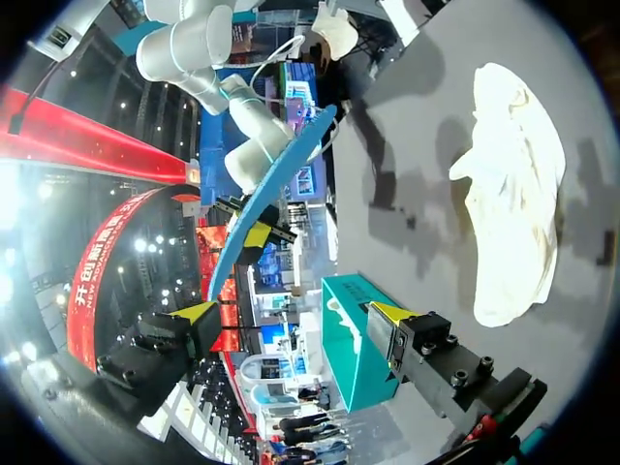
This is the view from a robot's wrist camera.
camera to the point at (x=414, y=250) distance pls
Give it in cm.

39.7 cm

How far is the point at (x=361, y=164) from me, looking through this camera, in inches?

24.6 in

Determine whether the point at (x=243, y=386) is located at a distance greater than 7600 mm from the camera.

Nope

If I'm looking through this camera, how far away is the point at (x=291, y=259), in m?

6.521 m

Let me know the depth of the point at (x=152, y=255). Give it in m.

4.443 m

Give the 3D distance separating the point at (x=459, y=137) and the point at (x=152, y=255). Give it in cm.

610.1 cm

